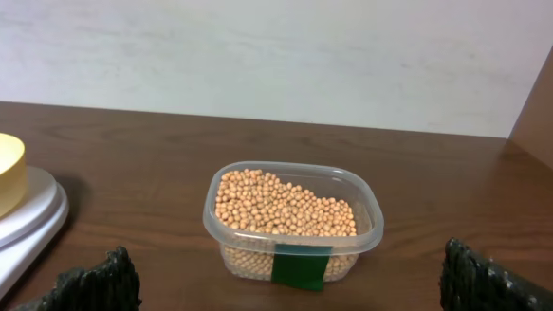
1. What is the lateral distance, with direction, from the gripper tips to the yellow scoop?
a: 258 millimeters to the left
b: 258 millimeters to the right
a
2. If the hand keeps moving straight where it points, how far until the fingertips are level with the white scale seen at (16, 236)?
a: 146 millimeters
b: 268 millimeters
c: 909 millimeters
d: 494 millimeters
a
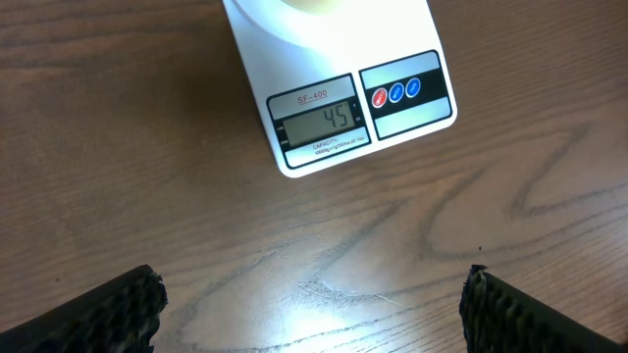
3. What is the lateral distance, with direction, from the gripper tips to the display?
8 millimeters to the right
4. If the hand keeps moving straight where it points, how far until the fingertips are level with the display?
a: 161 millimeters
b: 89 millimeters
a
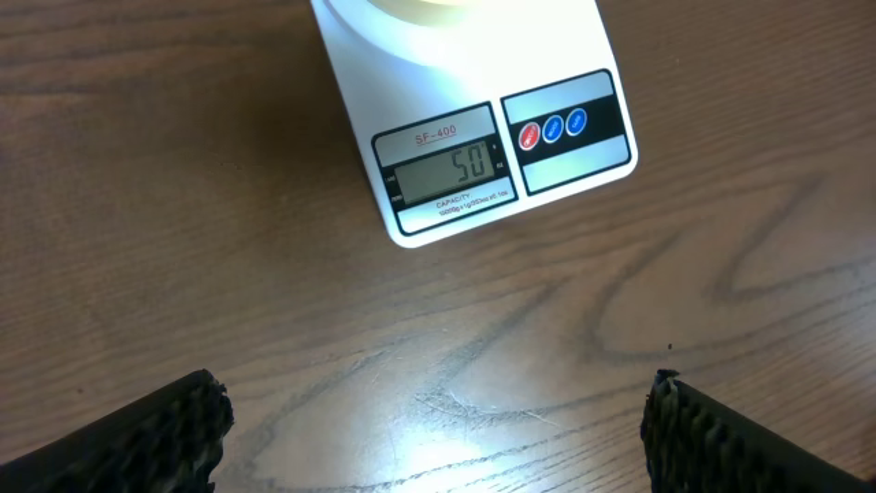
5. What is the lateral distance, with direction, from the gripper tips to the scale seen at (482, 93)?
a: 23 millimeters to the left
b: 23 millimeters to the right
b
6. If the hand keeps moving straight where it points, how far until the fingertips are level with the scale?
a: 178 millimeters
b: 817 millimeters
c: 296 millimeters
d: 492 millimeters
a
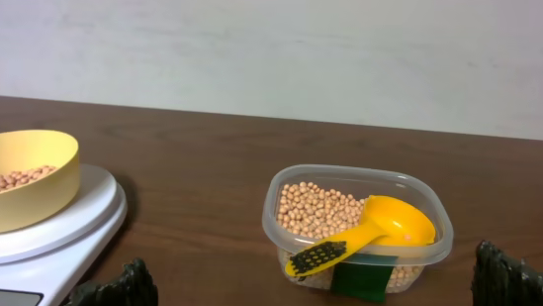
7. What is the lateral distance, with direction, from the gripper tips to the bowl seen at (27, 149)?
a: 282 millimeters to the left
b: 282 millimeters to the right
a
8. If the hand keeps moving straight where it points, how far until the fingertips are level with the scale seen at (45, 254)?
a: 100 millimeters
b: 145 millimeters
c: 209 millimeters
b
